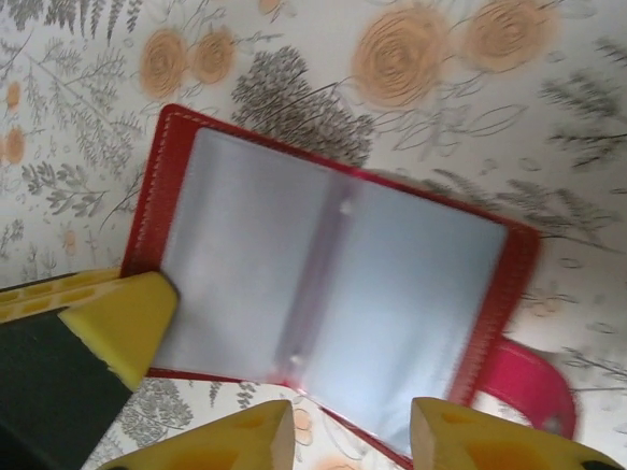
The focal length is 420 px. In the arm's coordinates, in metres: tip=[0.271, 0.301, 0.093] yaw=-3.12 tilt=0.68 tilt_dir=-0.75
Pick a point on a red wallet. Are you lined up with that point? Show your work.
Red wallet: pixel (336, 282)
Spot straight below the gripper: (449, 354)
Gap right in the picture ≈ -0.046 m
Gap up in the picture ≈ 0.027 m
Picture right, in the arm's axes = (cos(yaw), sin(yaw)) = (cos(-3.12), sin(-3.12)) = (-1.000, -0.022)
Picture up, in the arm's axes = (-sin(yaw), cos(yaw)) = (0.022, -1.000)
Move = gap right × picture right + gap up × picture up = -0.046 × (-1.000, -0.022) + 0.027 × (0.022, -1.000) = (0.047, -0.026) m
New position = tip + move = (0.271, 0.301) + (0.047, -0.026) = (0.318, 0.275) m
Distance to move = √(0.047² + (-0.026)²) = 0.054 m
Lined up (within 0.02 m)? 0.054 ≥ 0.02, so no
